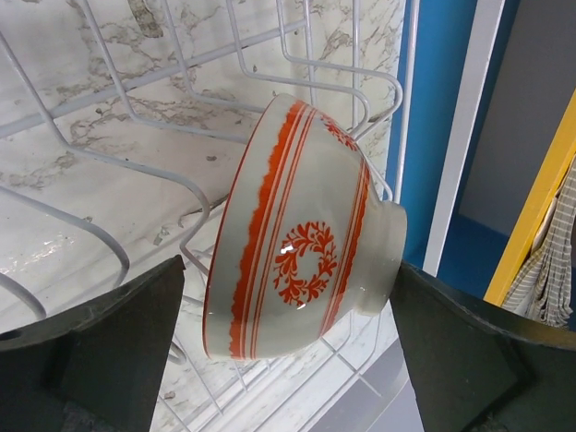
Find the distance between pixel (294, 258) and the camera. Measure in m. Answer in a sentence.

The camera is separated from pixel (294, 258) by 0.109 m.

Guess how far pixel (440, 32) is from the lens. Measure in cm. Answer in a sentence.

Pixel (440, 32) has a depth from the camera of 31.1 cm.

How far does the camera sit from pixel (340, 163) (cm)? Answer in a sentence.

From the lens, pixel (340, 163) is about 12.0 cm away.

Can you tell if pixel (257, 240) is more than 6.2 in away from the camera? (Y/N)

N

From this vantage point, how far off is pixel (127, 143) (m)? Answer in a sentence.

From the viewpoint of this photo, pixel (127, 143) is 0.184 m away.

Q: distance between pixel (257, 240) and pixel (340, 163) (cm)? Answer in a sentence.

The 3D distance between pixel (257, 240) and pixel (340, 163) comes to 3.8 cm.

